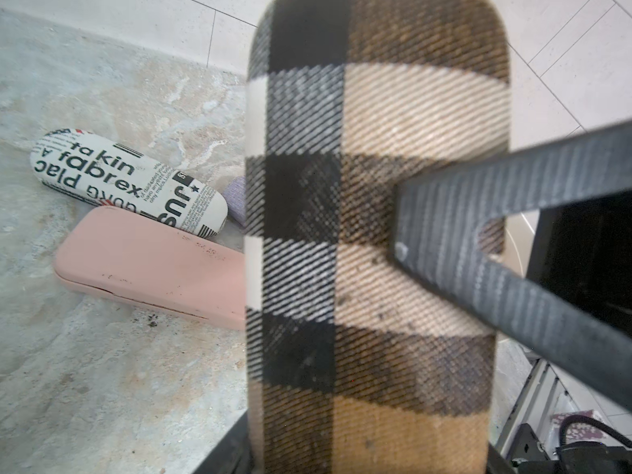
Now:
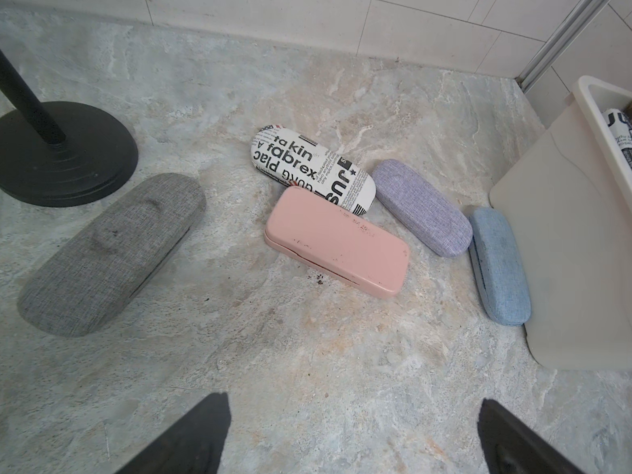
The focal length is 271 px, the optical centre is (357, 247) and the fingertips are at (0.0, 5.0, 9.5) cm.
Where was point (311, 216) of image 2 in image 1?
[128, 243]
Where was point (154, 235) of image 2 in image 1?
out of view
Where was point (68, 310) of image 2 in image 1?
out of view
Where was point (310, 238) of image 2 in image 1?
[128, 271]
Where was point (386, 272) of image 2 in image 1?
[243, 299]
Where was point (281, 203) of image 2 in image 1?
[80, 229]
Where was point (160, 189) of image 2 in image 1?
out of view
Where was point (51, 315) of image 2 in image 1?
out of view
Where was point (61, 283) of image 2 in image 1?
out of view
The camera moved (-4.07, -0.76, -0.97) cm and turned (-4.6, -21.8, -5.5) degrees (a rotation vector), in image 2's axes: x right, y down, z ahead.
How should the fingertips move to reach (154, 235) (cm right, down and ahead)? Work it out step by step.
Same point in image 1: out of view, so can't triangulate
Estimated depth ~ 23.8 cm
Right of the camera = (x - centre x) * depth / focal length = (154 - 357) * 23.8 / 271 = -17.8 cm
Down from the camera = (y - centre y) * depth / focal length = (235 - 247) * 23.8 / 271 = -1.1 cm
From the fingertips = (right, down, depth) - fingertips = (-17.8, -1.1, 23.8) - (0.0, 5.0, 9.5) = (-17.8, -6.1, 14.3) cm
If I closed now, would that point be between the fingertips? no
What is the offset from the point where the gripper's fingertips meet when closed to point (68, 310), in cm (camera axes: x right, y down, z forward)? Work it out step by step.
Same point in image 1: out of view, so can't triangulate
Estimated depth ~ 20.1 cm
Right of the camera ~ -21.5 cm
Down from the camera ~ 4.3 cm
From the fingertips = (right, down, depth) - fingertips = (-21.5, 4.3, 20.1) - (0.0, 5.0, 9.5) = (-21.5, -0.7, 10.6) cm
If I closed now, would that point be between the fingertips? no
